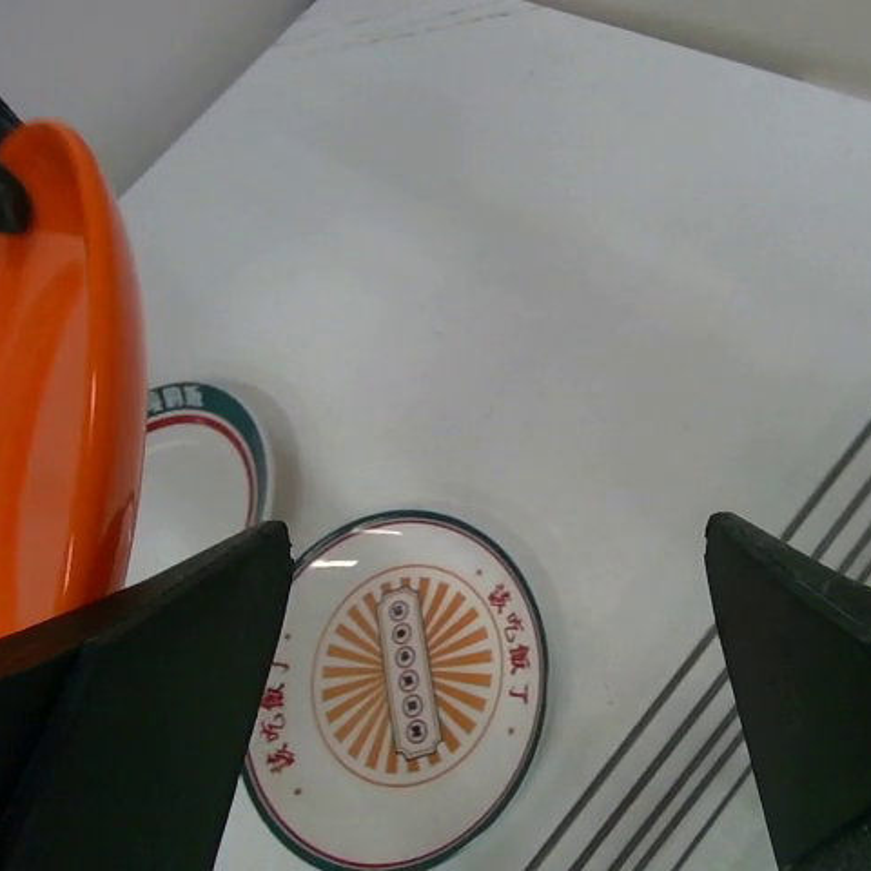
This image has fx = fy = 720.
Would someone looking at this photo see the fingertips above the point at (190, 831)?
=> Yes.
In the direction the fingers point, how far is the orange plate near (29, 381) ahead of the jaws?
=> Roughly 0.038 metres.
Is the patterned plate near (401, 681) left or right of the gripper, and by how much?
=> 0.057 metres to the left.
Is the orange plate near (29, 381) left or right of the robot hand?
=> Left.
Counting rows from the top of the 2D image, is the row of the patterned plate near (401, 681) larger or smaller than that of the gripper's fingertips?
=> Larger.
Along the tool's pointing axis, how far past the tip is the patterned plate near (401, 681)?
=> Roughly 0.062 metres.
